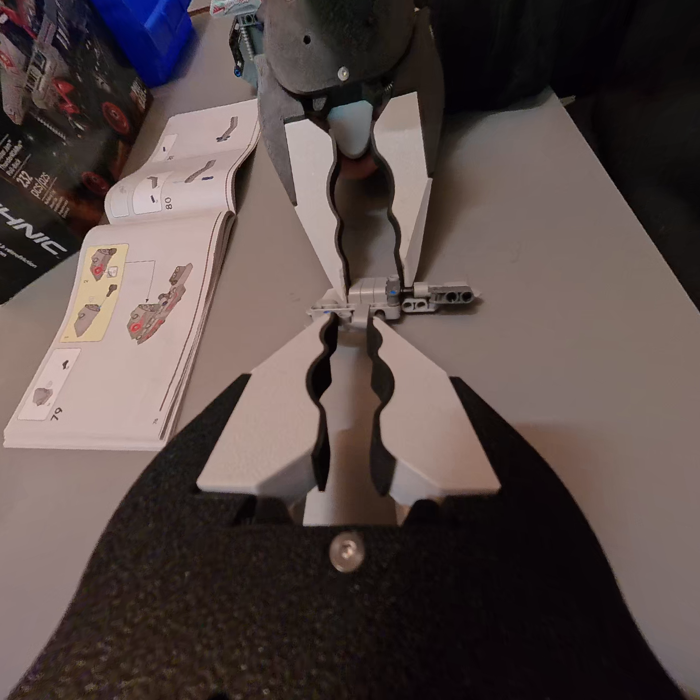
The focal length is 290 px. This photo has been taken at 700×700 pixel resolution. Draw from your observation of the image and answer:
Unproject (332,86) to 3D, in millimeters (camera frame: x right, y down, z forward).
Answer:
(-9, -133, 149)

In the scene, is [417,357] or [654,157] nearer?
[417,357]

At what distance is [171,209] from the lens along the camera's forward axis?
0.861ft

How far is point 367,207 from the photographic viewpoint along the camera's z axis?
23.3cm

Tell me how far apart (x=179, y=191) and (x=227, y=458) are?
0.923 feet

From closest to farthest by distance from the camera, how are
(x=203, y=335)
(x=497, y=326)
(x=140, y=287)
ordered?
(x=497, y=326)
(x=203, y=335)
(x=140, y=287)

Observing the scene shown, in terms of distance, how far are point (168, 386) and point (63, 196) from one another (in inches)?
8.70

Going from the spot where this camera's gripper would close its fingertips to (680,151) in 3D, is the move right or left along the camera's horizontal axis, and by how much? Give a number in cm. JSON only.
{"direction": "right", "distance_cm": 19.6}

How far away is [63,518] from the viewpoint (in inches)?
6.65

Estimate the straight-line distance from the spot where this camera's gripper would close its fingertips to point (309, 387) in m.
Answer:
0.07

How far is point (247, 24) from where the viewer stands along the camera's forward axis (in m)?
0.29

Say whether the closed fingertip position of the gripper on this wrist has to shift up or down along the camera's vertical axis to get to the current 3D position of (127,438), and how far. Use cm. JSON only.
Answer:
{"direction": "down", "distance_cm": 6.9}

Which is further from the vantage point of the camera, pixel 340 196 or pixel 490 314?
pixel 340 196

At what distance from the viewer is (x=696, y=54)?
0.17 m

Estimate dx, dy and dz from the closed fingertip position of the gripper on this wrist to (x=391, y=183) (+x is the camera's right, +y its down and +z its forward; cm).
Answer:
(2.3, -7.8, 1.1)

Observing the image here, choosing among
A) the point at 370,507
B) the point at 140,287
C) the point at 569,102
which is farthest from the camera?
the point at 569,102

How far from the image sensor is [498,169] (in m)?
0.23

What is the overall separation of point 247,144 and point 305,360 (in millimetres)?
306

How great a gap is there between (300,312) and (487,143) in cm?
20.8

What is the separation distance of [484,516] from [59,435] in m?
0.25

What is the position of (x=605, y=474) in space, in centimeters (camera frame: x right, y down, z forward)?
(11.5, 5.6, 13.3)

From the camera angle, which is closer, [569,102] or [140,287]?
[140,287]

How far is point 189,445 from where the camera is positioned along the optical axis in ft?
0.24

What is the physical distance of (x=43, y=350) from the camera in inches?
9.04

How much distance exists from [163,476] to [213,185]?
0.27 metres

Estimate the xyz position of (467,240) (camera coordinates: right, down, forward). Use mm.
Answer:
(81, -76, 202)

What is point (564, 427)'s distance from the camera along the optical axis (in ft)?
0.47
